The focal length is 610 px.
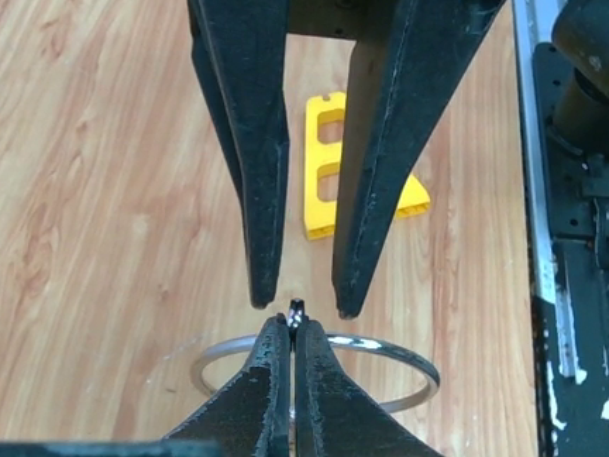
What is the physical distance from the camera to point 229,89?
0.12m

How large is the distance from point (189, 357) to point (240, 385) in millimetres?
329

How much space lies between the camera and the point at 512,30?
1.876ft

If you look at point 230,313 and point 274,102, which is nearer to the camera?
point 274,102

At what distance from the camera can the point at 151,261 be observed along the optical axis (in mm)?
455

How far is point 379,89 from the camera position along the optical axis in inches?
4.93

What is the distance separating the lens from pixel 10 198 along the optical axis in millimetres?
488

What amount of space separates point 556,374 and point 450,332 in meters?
0.07

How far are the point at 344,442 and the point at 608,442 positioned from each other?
371mm

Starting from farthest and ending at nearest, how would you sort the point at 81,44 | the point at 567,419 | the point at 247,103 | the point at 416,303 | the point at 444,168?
the point at 81,44 → the point at 444,168 → the point at 416,303 → the point at 567,419 → the point at 247,103

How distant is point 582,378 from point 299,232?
22.2 centimetres

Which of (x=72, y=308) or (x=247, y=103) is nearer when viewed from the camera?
(x=247, y=103)

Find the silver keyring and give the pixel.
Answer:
(396,370)

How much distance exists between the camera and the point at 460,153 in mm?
499

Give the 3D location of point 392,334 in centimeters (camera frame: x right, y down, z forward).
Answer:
(6.1, 7.4, 42.0)

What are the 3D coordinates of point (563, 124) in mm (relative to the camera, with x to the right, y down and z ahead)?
(200, -80, 477)

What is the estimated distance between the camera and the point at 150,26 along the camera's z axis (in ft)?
1.93

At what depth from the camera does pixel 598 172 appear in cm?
47.0
